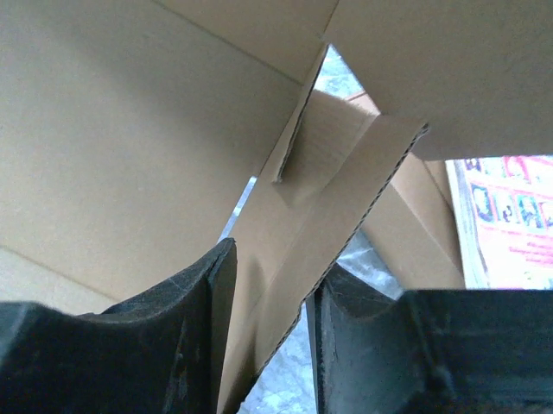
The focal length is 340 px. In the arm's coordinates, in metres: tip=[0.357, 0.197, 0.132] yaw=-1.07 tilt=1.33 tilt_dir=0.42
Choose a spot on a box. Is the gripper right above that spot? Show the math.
Box: at (130, 200)
Where the gripper would land: (254, 264)
Error right in the image ≈ -0.071 m
Error up in the image ≈ 0.038 m
Image right, in the arm's axes = (cos(yaw), sin(yaw)) = (cos(-1.07), sin(-1.07)) = (0.480, -0.877)
Image up, in the arm's axes = (-sin(yaw), cos(yaw)) = (0.877, 0.480)
Move = error right × image right + error up × image up = -0.071 × (0.480, -0.877) + 0.038 × (0.877, 0.480) = (-0.001, 0.081) m
New position = tip + move = (0.357, 0.197) + (-0.001, 0.081) = (0.356, 0.278) m
Length of the move = √((-0.001)² + 0.081²) = 0.081 m
Lined up (within 0.02 m)? 0.081 ≥ 0.02, so no
